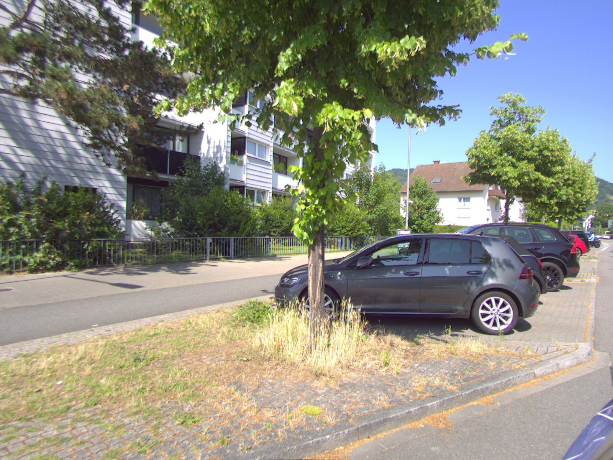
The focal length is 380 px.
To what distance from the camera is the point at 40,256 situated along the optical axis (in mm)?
9282

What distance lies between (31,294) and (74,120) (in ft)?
11.5

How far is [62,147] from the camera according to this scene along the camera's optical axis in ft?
48.2

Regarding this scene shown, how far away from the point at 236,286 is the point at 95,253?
4.78 metres

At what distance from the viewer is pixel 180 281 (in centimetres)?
899

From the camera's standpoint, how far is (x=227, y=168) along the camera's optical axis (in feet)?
55.7

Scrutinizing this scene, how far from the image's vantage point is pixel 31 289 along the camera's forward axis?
7357 millimetres

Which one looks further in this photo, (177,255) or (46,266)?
(177,255)

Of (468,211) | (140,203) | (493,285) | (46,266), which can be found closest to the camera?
(493,285)

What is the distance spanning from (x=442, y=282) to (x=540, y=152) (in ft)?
29.4

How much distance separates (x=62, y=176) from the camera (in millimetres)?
14704

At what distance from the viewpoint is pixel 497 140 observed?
13.2 meters

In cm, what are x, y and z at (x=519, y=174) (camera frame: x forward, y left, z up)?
(1233, -688, 171)

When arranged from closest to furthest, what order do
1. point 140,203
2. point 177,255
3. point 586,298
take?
point 586,298, point 177,255, point 140,203

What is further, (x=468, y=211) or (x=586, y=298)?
(x=468, y=211)

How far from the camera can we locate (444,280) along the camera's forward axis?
18.7 feet

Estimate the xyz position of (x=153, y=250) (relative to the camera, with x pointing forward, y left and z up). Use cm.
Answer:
(1469, 594, -77)

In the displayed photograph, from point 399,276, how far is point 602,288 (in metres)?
7.74

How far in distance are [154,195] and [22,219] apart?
1042cm

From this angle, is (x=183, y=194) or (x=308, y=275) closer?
(x=308, y=275)

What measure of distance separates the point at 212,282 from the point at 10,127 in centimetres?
1042

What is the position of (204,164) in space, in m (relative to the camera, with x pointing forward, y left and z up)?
(19.90, 5.36, 3.32)

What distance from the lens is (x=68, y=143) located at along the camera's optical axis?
14.9 meters
